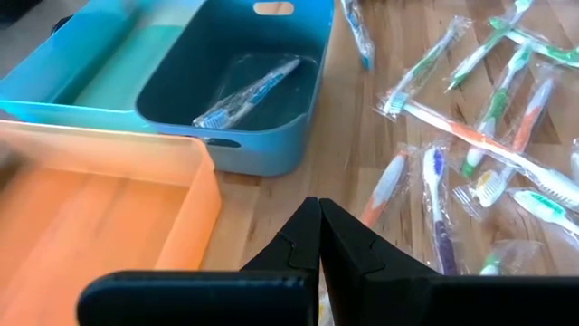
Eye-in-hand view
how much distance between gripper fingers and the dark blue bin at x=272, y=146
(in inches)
Close to 4.6 inches.
